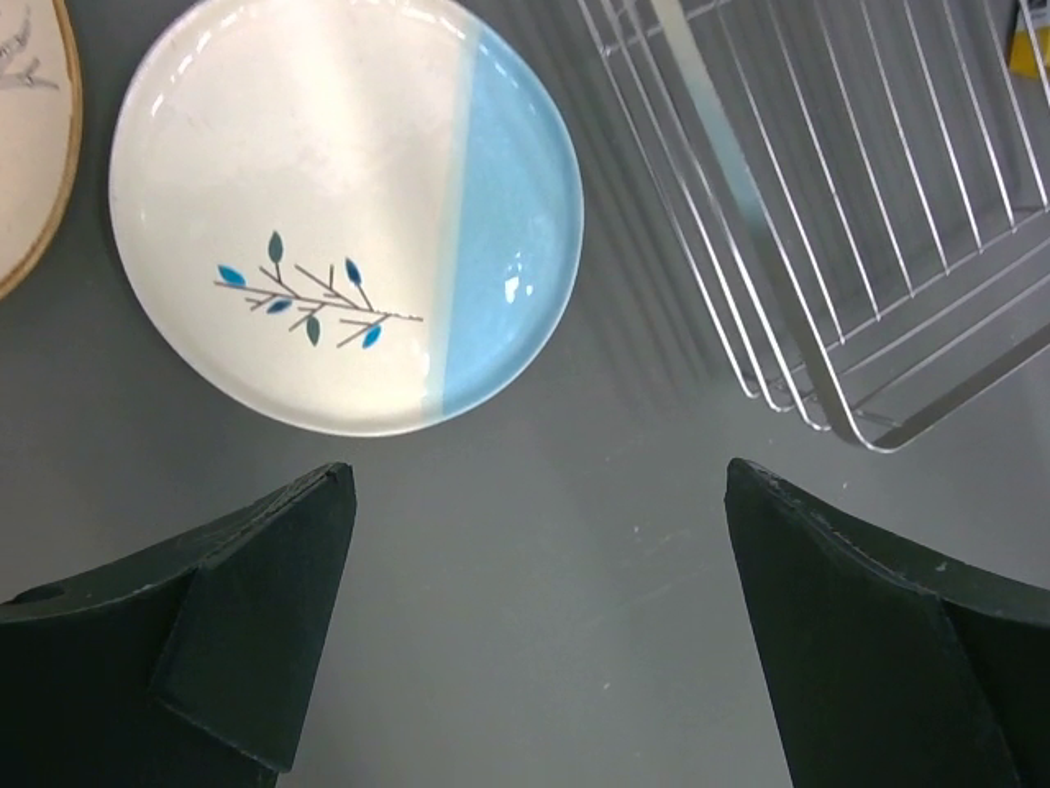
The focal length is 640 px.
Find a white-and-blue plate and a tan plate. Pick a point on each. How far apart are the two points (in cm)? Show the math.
White-and-blue plate: pixel (348, 192), depth ≈ 29.4 cm
Tan plate: pixel (41, 102), depth ≈ 24.8 cm
Gap across the image ≈ 10.9 cm
Depth gap = 29.4 − 24.8 = 4.6 cm
Distance = √(gap across the image² + depth gap²) = √(10.9² + 4.6²) = 11.8 cm
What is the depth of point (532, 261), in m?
0.32
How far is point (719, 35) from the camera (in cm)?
34.8
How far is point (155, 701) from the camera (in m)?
0.07
